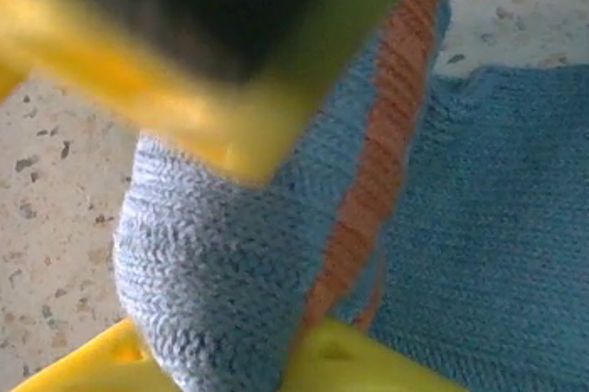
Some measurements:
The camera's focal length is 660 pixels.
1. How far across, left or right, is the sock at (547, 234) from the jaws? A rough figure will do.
right 2 inches
